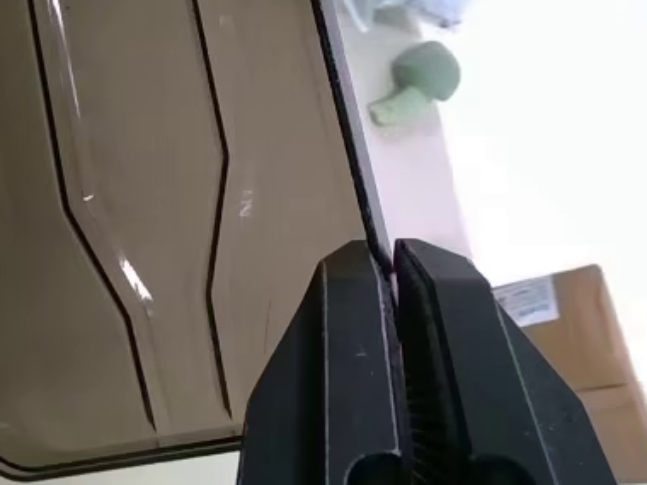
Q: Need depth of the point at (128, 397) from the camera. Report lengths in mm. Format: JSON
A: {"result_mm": 140}
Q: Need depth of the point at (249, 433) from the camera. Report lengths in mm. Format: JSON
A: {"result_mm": 66}
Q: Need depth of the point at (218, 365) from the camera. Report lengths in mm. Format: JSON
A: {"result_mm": 127}
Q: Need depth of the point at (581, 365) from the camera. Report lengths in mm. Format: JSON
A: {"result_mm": 480}
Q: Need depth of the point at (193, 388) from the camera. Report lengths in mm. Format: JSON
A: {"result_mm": 132}
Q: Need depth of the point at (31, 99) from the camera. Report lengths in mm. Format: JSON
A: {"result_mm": 139}
